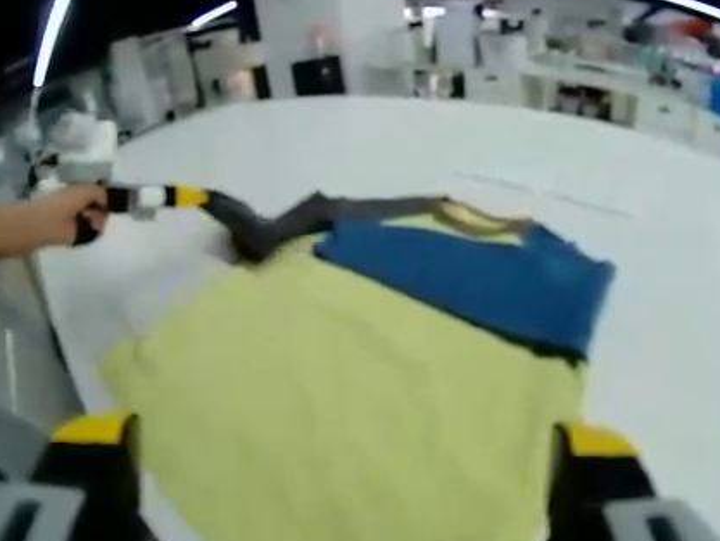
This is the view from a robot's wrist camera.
ok so the sleeve @ [273, 222] and the garment @ [377, 377], which one is further away from the camera in this shot

sleeve

how far away is the surface at [259, 505] from the camera in this shot
Measure in inches.

7.1

The surface at [581, 417] is less than 4in from camera, true? True or false?

false

In terms of distance to the camera, which is greater: the surface at [568, 298] or the surface at [548, 49]?

surface at [548, 49]

Depth check: which is nearer the camera, the surface at [610, 298] or the surface at [296, 135]?

surface at [610, 298]

please estimate depth for the surface at [137, 35]
Measure in inches.

155.8

I'm wondering how far the garment @ [377, 377] is from the sleeve @ [273, 222]. Measure in inches.

9.8

